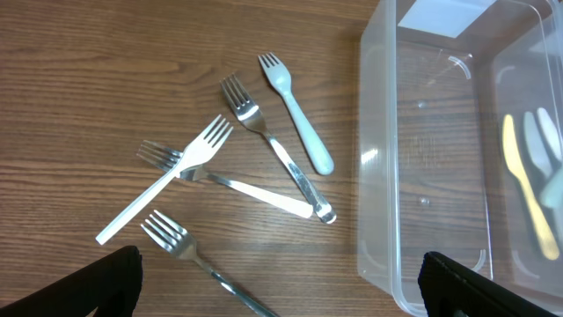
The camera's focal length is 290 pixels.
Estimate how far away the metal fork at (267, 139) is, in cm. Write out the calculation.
True span ≈ 19.7 cm
Edges: (224, 79), (328, 223)
Span in pixels = sqrt((328 - 224)^2 + (223 - 79)^2) = 178 px
Distance from the camera = focal length * true span / span in pixels = 290 * 19.7 / 178 = 32.1 cm
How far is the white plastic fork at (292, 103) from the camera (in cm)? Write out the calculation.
True span ≈ 15.7 cm
Edges: (267, 54), (329, 172)
Span in pixels = sqrt((329 - 267)^2 + (172 - 54)^2) = 133 px
Distance from the camera = focal length * true span / span in pixels = 290 * 15.7 / 133 = 34.2 cm
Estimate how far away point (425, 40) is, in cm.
36.6
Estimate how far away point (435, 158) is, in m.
0.344
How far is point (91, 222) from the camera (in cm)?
27.3
